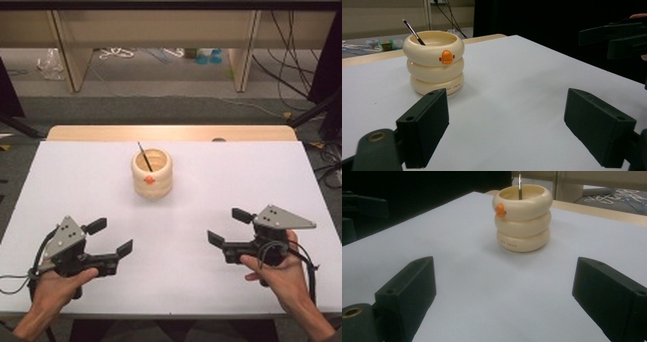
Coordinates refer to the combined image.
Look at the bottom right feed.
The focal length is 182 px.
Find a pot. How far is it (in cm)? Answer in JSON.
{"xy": [523, 218], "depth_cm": 29.1}
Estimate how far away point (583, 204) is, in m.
2.07
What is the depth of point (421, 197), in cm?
91.8
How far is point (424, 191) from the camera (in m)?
0.92
